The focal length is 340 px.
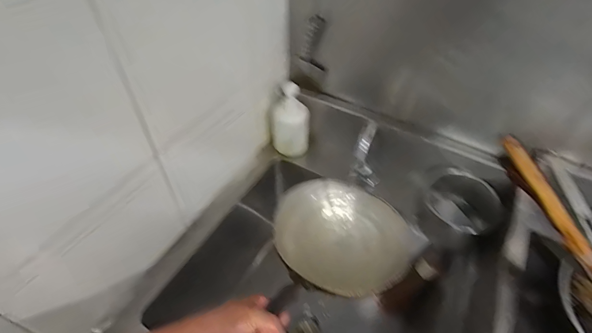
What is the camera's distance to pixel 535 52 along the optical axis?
70.6 cm

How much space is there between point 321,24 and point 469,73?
0.363 meters

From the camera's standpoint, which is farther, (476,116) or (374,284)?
(476,116)

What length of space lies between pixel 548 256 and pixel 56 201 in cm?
86.4

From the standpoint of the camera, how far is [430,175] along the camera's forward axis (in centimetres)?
77.3

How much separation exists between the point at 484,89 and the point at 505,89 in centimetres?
4.2

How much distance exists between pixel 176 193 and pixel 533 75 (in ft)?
2.608

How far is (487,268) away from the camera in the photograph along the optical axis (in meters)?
0.670

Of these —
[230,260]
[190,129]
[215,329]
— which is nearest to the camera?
[215,329]

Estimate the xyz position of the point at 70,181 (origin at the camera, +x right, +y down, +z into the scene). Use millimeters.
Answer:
(-322, 21, 479)

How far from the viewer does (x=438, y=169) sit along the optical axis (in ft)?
2.500

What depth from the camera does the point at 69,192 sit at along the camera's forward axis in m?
0.482

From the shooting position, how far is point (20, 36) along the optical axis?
345 millimetres

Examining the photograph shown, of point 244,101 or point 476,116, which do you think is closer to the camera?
point 244,101

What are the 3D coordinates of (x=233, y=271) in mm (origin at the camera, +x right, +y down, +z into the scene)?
(-229, 385, 1238)

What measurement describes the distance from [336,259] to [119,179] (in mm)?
468

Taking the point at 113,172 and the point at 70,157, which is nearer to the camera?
the point at 70,157

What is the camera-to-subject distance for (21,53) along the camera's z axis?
0.357 meters

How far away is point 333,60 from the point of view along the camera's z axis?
2.699 ft

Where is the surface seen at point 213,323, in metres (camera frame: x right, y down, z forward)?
(-0.113, 0.216, 0.463)

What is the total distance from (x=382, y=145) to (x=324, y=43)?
0.900ft

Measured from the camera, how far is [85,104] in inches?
18.07

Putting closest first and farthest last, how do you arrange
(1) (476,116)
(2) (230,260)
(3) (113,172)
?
(3) (113,172)
(1) (476,116)
(2) (230,260)
